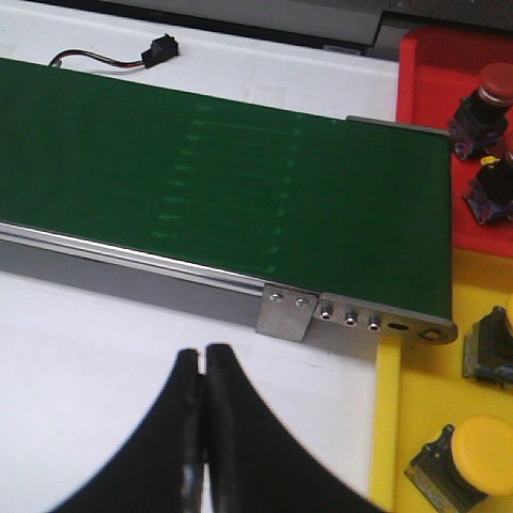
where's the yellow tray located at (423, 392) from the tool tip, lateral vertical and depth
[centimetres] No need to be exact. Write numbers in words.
Right by fourteen centimetres; down by fourteen centimetres; forward by twenty centimetres.
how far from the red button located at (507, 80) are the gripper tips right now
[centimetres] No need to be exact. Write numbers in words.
Forty centimetres.
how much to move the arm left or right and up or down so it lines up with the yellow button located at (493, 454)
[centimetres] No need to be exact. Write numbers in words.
Right by fourteen centimetres; down by twelve centimetres.
